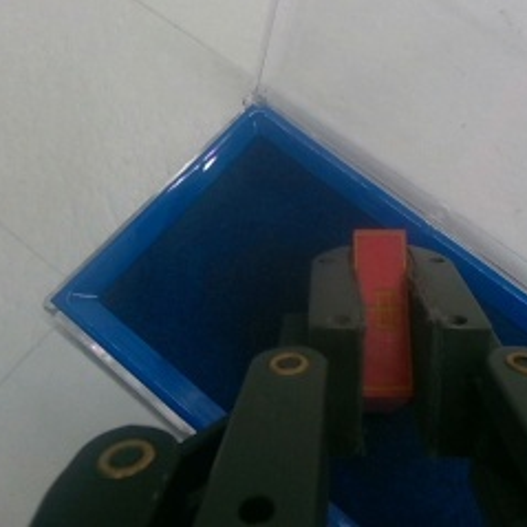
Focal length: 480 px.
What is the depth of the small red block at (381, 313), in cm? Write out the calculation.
Actual size ≈ 3.8 cm
Endpoints: (380, 229), (384, 406)
Apparent size = √((384 - 380)² + (406 - 229)²) = 177 px
Distance = focal length × actual size / apparent size = 480 × 3.8 / 177 = 10.3 cm
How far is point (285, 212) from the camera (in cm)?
13.9
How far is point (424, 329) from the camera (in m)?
0.082
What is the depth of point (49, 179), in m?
0.154
